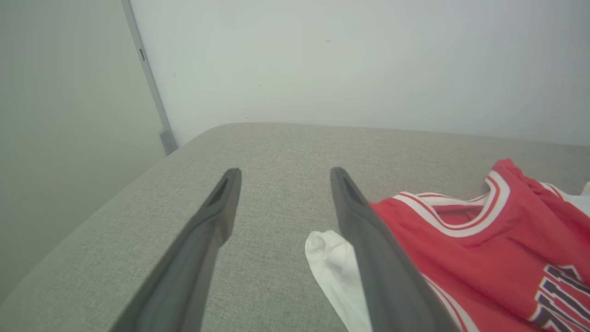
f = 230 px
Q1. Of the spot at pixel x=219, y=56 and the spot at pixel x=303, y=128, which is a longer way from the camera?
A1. The spot at pixel x=219, y=56

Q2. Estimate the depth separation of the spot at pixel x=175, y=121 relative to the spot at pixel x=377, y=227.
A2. About 80.2 cm

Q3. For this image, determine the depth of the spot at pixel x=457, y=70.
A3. About 55.0 cm

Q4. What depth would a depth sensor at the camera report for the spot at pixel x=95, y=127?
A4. About 62.8 cm

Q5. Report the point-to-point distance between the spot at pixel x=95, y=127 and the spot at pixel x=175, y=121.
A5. About 27.4 cm

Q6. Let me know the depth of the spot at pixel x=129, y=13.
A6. About 67.1 cm

